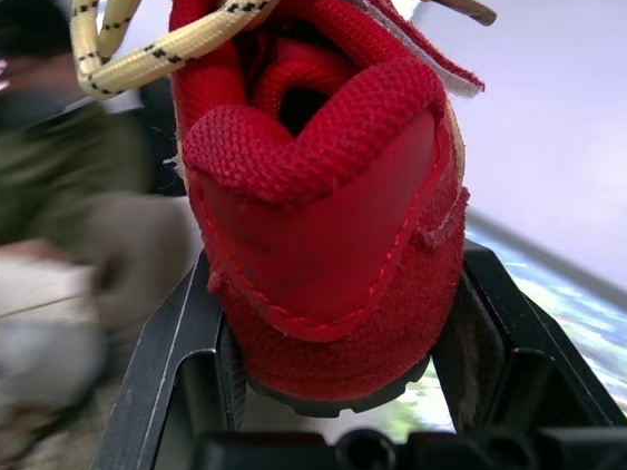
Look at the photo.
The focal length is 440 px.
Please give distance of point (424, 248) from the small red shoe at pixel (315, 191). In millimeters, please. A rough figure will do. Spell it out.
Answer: Nineteen millimetres.
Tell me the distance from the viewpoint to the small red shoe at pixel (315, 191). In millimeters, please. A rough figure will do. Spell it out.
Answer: Fifty-four millimetres.
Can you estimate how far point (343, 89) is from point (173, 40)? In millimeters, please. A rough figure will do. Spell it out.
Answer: Twenty-five millimetres.
